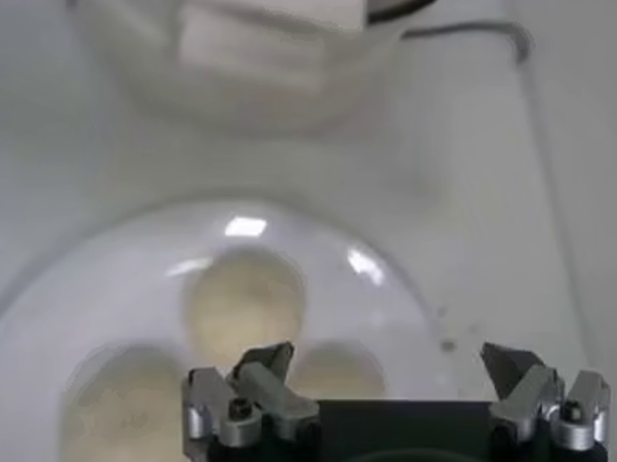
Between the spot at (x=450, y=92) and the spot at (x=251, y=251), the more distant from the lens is the spot at (x=450, y=92).
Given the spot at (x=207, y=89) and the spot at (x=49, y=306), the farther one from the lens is the spot at (x=207, y=89).
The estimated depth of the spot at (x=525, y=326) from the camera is 15.5 in.
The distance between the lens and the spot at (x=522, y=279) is 15.9 in.
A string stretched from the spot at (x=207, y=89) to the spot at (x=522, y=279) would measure 11.7 in.
